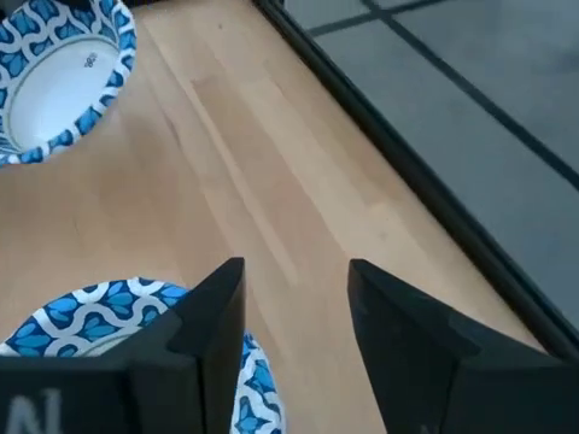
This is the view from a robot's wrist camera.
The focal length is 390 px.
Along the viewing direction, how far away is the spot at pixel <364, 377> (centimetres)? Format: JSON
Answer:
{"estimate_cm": 30.8}
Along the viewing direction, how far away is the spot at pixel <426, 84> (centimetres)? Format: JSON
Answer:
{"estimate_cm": 202.8}
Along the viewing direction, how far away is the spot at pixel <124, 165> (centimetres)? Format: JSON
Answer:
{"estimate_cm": 40.7}
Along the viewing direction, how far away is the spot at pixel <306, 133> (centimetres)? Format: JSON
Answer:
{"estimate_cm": 45.2}
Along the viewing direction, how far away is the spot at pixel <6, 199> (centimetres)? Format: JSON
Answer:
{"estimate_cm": 36.0}
